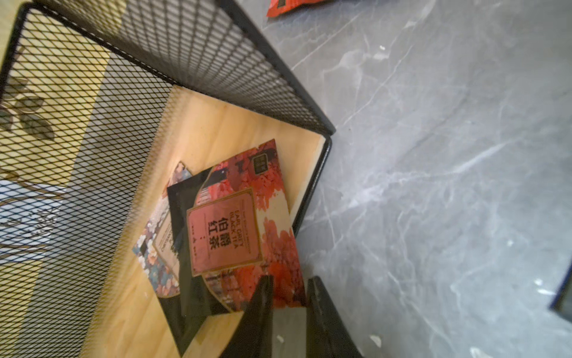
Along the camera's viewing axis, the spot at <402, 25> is 4 inches out.
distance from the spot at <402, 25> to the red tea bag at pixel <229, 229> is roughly 5 inches
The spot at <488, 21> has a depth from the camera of 3 inches.
